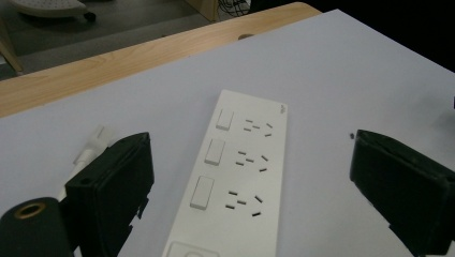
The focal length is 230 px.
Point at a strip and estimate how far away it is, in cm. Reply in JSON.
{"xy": [236, 177], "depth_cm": 21.9}
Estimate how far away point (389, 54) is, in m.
0.44
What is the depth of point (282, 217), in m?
0.23
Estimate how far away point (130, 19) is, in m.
1.54
